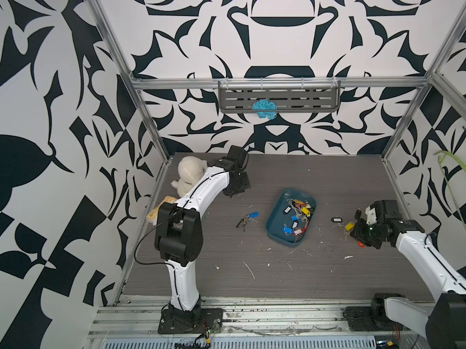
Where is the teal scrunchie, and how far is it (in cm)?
(266, 108), 92.4 cm
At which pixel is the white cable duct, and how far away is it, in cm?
(218, 344), 71.6 cm
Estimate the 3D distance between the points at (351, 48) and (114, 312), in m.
1.242
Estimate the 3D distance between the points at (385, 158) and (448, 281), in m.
0.920
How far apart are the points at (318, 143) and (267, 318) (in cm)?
83.0
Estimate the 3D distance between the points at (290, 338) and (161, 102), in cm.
103.6
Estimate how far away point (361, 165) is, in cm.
123.8
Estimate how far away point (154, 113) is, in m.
1.053
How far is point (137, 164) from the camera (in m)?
1.015
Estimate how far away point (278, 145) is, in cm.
122.1
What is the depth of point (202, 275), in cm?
85.3
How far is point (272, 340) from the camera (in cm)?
72.4
